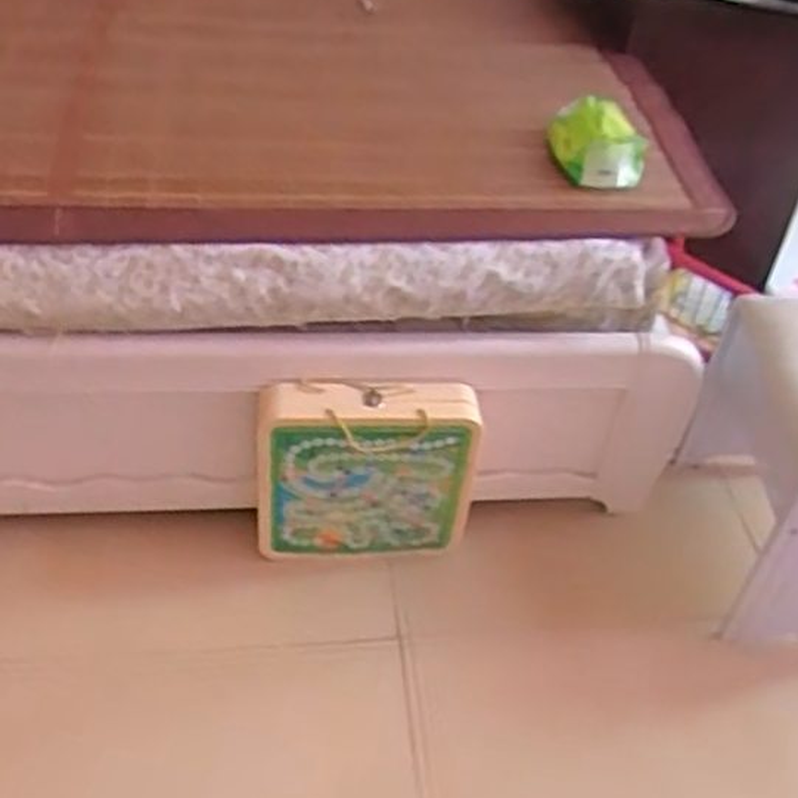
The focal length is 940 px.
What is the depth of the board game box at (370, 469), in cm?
141.6
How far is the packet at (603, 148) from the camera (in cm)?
148.1
